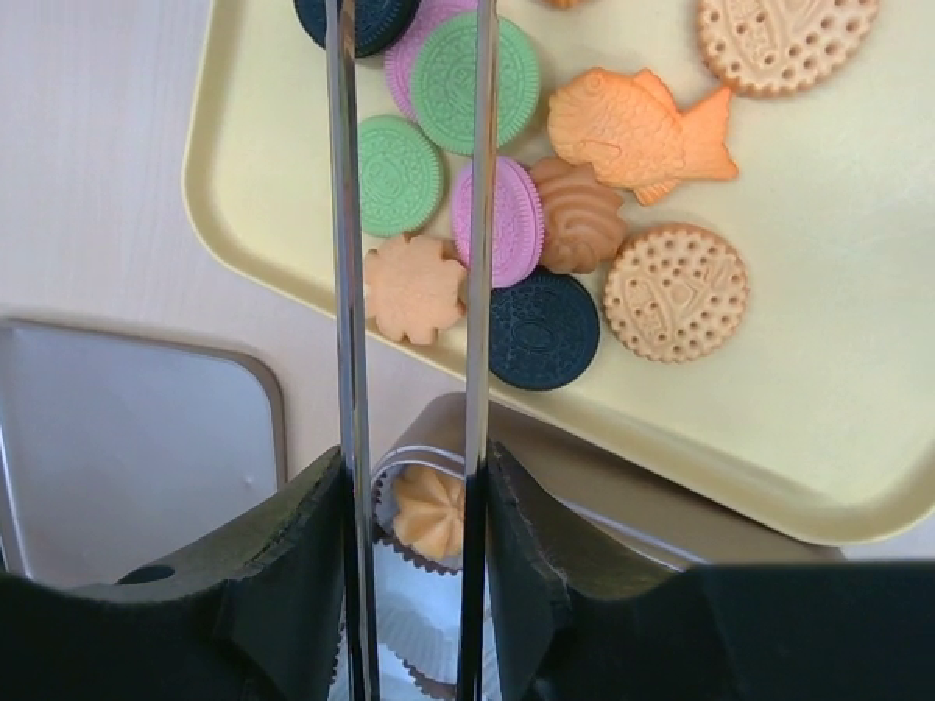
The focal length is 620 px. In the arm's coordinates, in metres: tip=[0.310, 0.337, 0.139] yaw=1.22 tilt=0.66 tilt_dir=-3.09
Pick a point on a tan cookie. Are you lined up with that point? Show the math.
Tan cookie: pixel (677, 281)
Going straight down, the gripper lands at: (498, 363)
Offset right in the picture ≈ 0.061 m
Offset up in the picture ≈ 0.033 m
Picture right, in the arm's axes = (cos(yaw), sin(yaw)) = (cos(1.22), sin(1.22)) = (0.344, 0.939)
Picture up, in the arm's axes = (-sin(yaw), cos(yaw)) = (-0.939, 0.344)
Move = offset right × picture right + offset up × picture up = 0.061 × (0.344, 0.939) + 0.033 × (-0.939, 0.344) = (-0.010, 0.069) m
Target = tip + move = (0.310, 0.337) + (-0.010, 0.069) = (0.300, 0.406) m
Distance to move = √((-0.010)² + 0.069²) = 0.070 m
Lined up (within 0.02 m)? 0.070 ≥ 0.02, so no
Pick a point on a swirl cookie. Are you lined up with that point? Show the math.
Swirl cookie: pixel (586, 229)
Going straight down, the gripper lands at: (498, 363)
Offset right in the picture ≈ 0.031 m
Offset up in the picture ≈ 0.051 m
Picture right, in the arm's axes = (cos(yaw), sin(yaw)) = (cos(1.22), sin(1.22)) = (0.344, 0.939)
Picture up, in the arm's axes = (-sin(yaw), cos(yaw)) = (-0.939, 0.344)
Move = offset right × picture right + offset up × picture up = 0.031 × (0.344, 0.939) + 0.051 × (-0.939, 0.344) = (-0.037, 0.047) m
Target = tip + move = (0.310, 0.337) + (-0.037, 0.047) = (0.273, 0.384) m
Distance to move = √((-0.037)² + 0.047²) = 0.060 m
Lined up (within 0.02 m)? 0.060 ≥ 0.02, so no
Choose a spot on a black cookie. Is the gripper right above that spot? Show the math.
Black cookie: pixel (546, 318)
Going straight down, the gripper lands at: (498, 363)
Offset right in the picture ≈ 0.018 m
Offset up in the picture ≈ 0.018 m
Picture right, in the arm's axes = (cos(yaw), sin(yaw)) = (cos(1.22), sin(1.22)) = (0.344, 0.939)
Picture up, in the arm's axes = (-sin(yaw), cos(yaw)) = (-0.939, 0.344)
Move = offset right × picture right + offset up × picture up = 0.018 × (0.344, 0.939) + 0.018 × (-0.939, 0.344) = (-0.011, 0.023) m
Target = tip + move = (0.310, 0.337) + (-0.011, 0.023) = (0.299, 0.360) m
Distance to move = √((-0.011)² + 0.023²) = 0.025 m
Lined up (within 0.02 m)? 0.025 ≥ 0.02, so no
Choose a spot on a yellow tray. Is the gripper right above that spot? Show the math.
Yellow tray: pixel (801, 427)
Going straight down, the gripper lands at: (498, 363)
Offset right in the picture ≈ 0.111 m
Offset up in the picture ≈ -0.021 m
Picture right, in the arm's axes = (cos(yaw), sin(yaw)) = (cos(1.22), sin(1.22)) = (0.344, 0.939)
Picture up, in the arm's axes = (-sin(yaw), cos(yaw)) = (-0.939, 0.344)
Move = offset right × picture right + offset up × picture up = 0.111 × (0.344, 0.939) + (-0.021) × (-0.939, 0.344) = (0.058, 0.097) m
Target = tip + move = (0.310, 0.337) + (0.058, 0.097) = (0.368, 0.434) m
Distance to move = √(0.058² + 0.097²) = 0.113 m
Lined up (within 0.02 m)? 0.113 ≥ 0.02, so no
